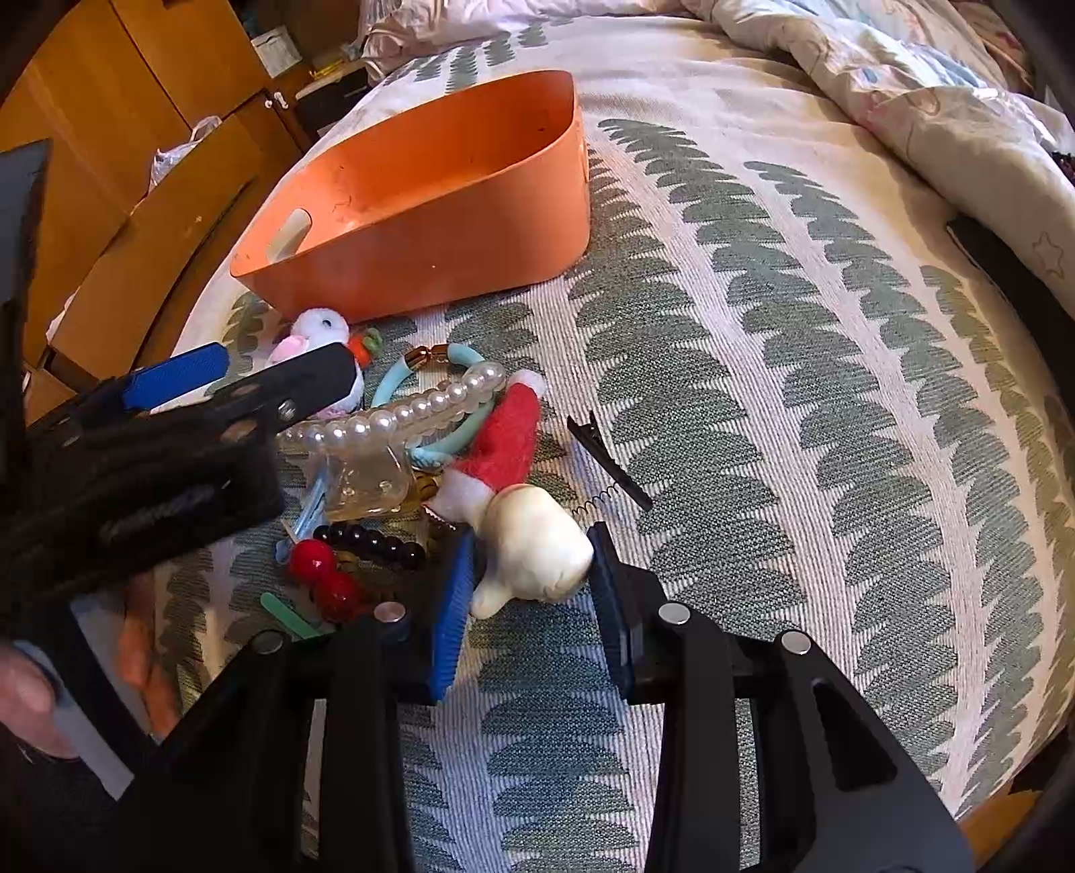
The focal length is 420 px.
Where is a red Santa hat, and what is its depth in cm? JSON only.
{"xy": [498, 458], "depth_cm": 12.7}
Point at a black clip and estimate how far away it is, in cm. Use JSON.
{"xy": [588, 434], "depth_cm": 14.0}
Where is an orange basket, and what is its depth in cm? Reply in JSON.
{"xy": [464, 195], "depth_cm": 12.9}
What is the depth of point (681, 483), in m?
0.128
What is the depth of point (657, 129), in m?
0.218
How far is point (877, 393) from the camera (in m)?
0.118
